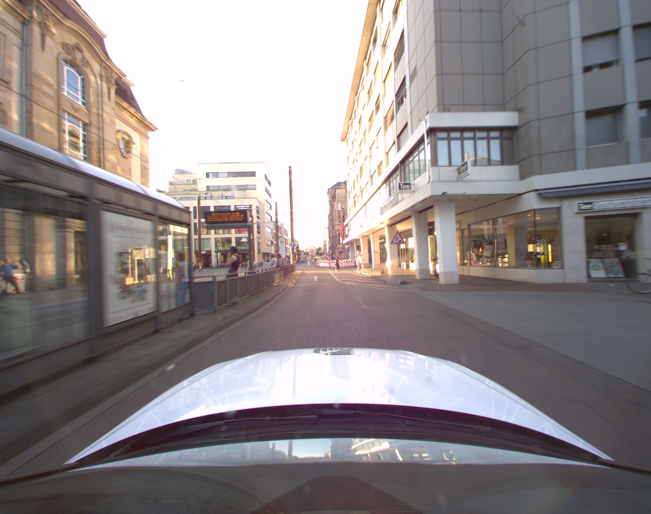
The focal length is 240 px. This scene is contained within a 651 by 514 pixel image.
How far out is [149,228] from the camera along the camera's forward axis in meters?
4.51

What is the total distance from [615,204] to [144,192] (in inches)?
632

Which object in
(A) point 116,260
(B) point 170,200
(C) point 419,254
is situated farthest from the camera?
(C) point 419,254

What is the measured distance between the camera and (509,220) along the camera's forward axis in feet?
43.2

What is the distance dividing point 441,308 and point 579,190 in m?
8.85

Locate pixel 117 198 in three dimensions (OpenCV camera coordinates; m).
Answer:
(-3.37, -0.90, 3.87)

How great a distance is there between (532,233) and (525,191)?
923 centimetres

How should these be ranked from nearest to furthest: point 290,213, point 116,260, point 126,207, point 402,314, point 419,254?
point 116,260 → point 126,207 → point 402,314 → point 419,254 → point 290,213

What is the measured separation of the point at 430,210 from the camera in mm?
14946

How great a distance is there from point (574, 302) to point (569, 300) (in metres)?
0.27

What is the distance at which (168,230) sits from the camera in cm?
513

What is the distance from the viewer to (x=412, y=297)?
30.3ft

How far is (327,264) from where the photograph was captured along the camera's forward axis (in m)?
39.5

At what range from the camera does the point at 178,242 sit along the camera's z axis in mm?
5446

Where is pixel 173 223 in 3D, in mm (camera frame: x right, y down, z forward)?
(-3863, -780, 6018)

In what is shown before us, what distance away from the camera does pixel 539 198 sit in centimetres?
1081

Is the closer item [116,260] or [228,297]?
[116,260]

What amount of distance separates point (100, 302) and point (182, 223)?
2719 mm

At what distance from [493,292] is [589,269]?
5.18 m

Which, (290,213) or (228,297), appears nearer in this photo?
(228,297)

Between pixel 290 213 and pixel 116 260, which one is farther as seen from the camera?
pixel 290 213

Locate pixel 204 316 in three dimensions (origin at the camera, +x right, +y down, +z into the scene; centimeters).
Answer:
(-309, 149, 597)

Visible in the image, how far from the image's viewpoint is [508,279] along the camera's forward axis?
12516mm
